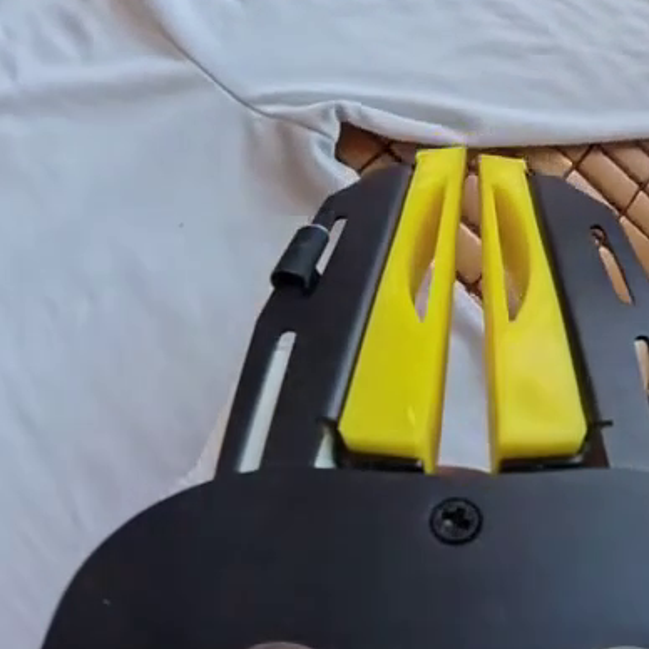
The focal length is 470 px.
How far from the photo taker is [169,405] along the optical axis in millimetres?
291

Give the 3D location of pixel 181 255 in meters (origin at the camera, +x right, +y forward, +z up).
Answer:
(-0.090, 0.295, 0.038)

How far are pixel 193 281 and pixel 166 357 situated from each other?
0.158 feet

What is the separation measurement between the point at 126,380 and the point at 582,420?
0.911 ft

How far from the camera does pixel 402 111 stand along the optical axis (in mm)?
293

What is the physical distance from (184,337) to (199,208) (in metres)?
0.08

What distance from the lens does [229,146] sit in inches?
11.67

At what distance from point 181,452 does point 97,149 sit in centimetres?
19.7

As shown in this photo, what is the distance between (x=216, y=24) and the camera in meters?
0.30

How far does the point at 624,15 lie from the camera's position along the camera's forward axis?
293mm

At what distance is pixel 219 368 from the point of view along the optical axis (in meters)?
0.29

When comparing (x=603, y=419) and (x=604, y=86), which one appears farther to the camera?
(x=604, y=86)

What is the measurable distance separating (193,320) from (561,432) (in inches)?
10.04

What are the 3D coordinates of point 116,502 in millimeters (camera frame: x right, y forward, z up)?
(-132, 289, -116)

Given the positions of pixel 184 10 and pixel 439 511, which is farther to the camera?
pixel 184 10

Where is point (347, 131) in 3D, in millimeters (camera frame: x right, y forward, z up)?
(11, 296, 126)

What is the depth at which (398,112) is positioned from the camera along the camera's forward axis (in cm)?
29.4

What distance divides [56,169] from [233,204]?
0.436ft

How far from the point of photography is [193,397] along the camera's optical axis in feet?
0.95

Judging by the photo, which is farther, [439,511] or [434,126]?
[434,126]

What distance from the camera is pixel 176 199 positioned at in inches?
11.69
